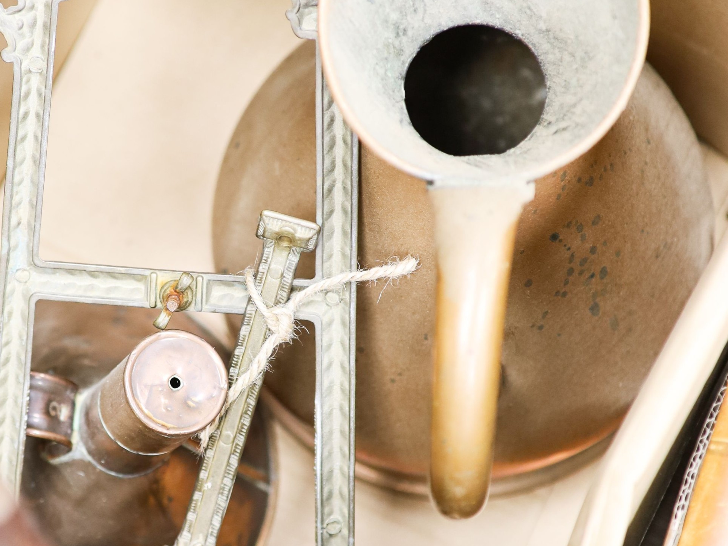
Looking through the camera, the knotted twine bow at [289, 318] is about 0.456 m away.
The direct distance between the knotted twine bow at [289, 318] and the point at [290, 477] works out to 0.125 m.
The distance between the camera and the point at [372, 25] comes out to 0.444 m.
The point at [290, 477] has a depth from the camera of 0.569 m.
